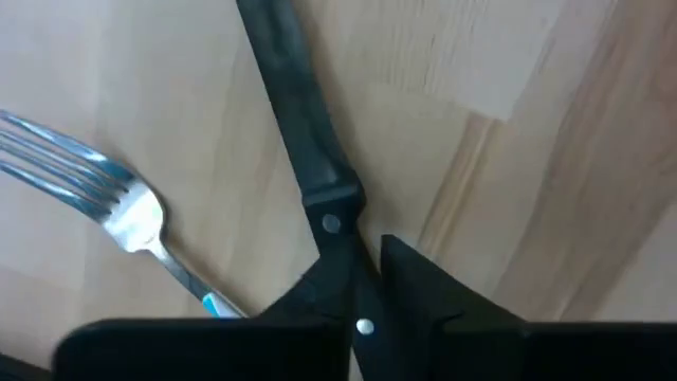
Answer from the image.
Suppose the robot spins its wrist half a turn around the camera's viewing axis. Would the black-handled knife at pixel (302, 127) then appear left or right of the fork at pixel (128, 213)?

left

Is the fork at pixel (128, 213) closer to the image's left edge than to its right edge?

yes

